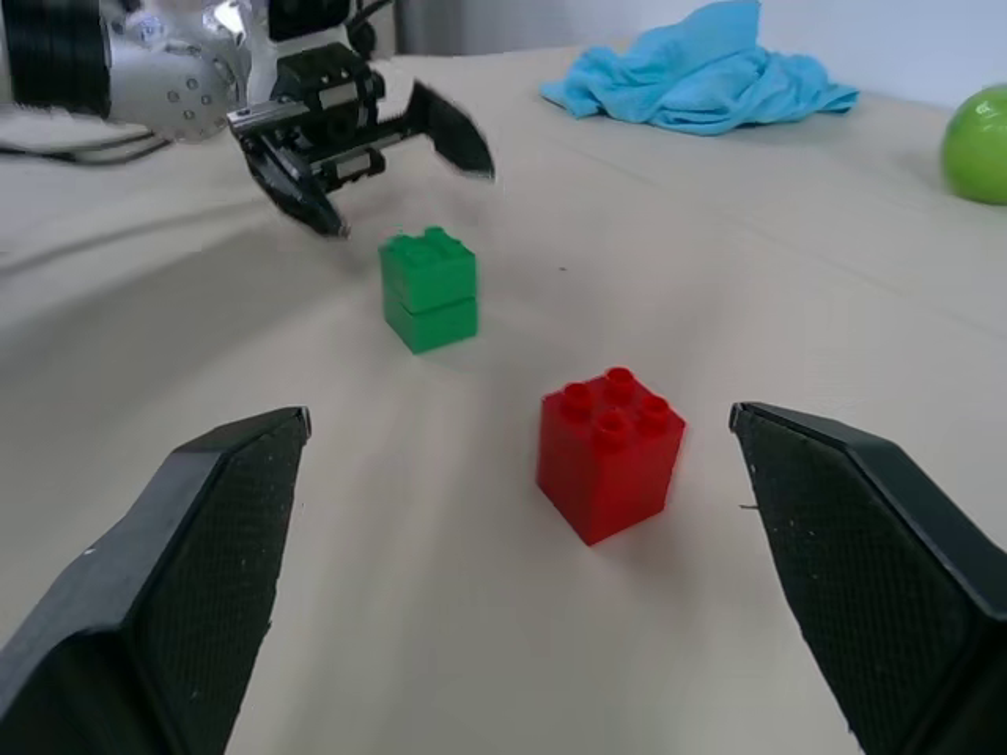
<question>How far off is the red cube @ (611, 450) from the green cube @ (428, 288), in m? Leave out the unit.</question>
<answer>0.116</answer>
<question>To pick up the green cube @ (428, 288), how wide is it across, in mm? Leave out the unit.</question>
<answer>42</answer>
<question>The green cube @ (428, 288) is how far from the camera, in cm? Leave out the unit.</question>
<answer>25.1</answer>
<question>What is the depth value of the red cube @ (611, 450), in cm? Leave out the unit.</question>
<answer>16.8</answer>
